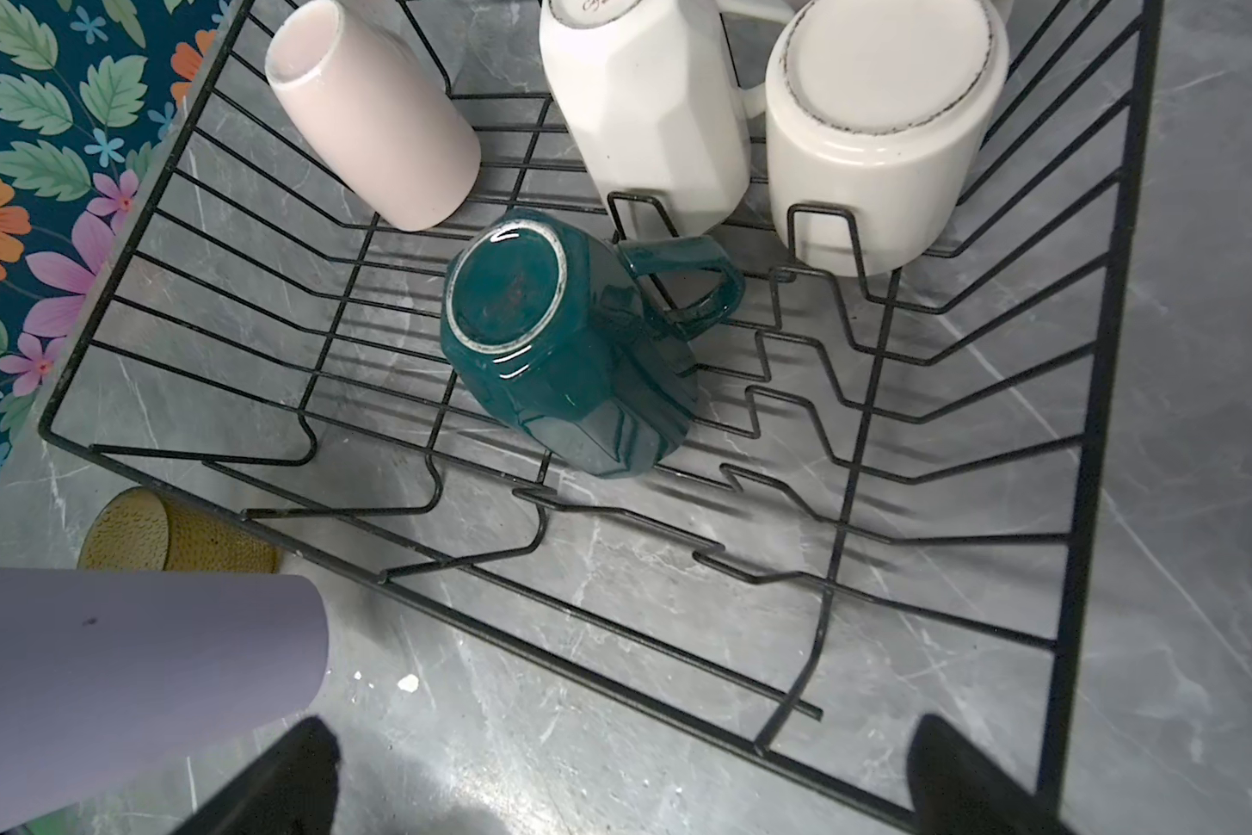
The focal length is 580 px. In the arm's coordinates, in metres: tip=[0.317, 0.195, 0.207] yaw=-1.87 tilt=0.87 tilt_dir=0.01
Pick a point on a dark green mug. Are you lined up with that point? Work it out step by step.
Dark green mug: pixel (563, 348)
Where the gripper would land, going straight down: (705, 707)
Error right in the image ≈ -0.037 m
Error up in the image ≈ 0.102 m
Image right, in the arm's axes = (cos(yaw), sin(yaw)) = (cos(-1.87), sin(-1.87)) = (-0.295, -0.956)
Image up, in the arm's axes = (-sin(yaw), cos(yaw)) = (0.956, -0.295)
Move = error right · image right + error up · image up = -0.037 · (-0.295, -0.956) + 0.102 · (0.956, -0.295) = (0.108, 0.005) m
Target = tip + move = (0.317, 0.195) + (0.108, 0.005) = (0.425, 0.200) m
Length of the move = √(0.108² + 0.005²) = 0.108 m
Lined up (within 0.02 m)? 0.108 ≥ 0.02, so no
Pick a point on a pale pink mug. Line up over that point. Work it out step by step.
Pale pink mug: pixel (373, 114)
Where the gripper would land, going straight down: (705, 707)
Error right in the image ≈ -0.164 m
Error up in the image ≈ 0.264 m
Image right, in the arm's axes = (cos(yaw), sin(yaw)) = (cos(-1.87), sin(-1.87)) = (-0.295, -0.956)
Image up, in the arm's axes = (-sin(yaw), cos(yaw)) = (0.956, -0.295)
Move = error right · image right + error up · image up = -0.164 · (-0.295, -0.956) + 0.264 · (0.956, -0.295) = (0.301, 0.079) m
Target = tip + move = (0.317, 0.195) + (0.301, 0.079) = (0.618, 0.274) m
Length of the move = √(0.301² + 0.079²) = 0.311 m
Lined up before moving (within 0.02 m)? 0.311 ≥ 0.02, so no
